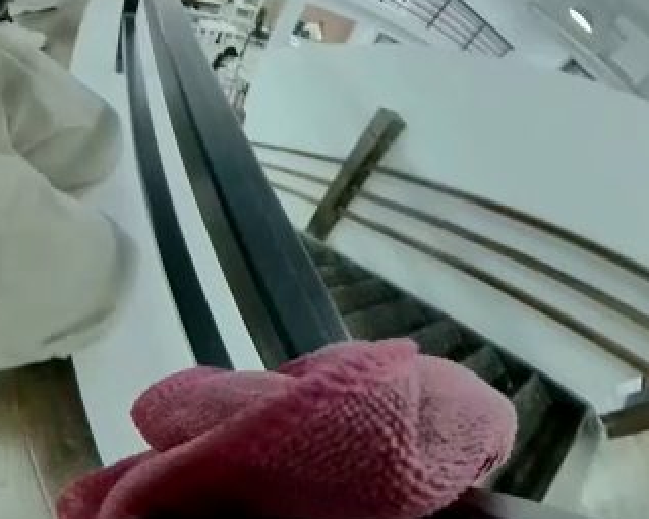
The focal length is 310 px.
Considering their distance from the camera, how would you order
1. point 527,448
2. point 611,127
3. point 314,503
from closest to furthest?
point 314,503, point 527,448, point 611,127

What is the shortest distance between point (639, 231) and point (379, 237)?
1540mm

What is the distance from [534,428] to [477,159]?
1339mm

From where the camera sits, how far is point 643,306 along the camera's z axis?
0.891 meters

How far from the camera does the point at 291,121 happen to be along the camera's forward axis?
2.989 m

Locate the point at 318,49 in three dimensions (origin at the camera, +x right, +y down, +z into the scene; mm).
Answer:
(-91, -1843, 2602)

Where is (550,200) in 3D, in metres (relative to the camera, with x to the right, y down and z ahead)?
(1.021, -0.320, 1.237)

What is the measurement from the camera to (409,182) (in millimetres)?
1922

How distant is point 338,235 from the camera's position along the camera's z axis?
2.560m

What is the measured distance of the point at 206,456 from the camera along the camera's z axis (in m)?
0.064

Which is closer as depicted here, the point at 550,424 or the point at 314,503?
the point at 314,503

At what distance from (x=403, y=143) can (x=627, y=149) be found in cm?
125.6

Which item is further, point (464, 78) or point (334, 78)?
point (334, 78)

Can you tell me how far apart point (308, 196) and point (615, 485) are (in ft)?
9.398

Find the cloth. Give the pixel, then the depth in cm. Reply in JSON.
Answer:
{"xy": [318, 438], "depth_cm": 6.0}

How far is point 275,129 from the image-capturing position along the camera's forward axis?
325.1 cm

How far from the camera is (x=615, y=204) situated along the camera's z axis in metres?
1.000

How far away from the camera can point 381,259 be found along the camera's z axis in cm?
215.8
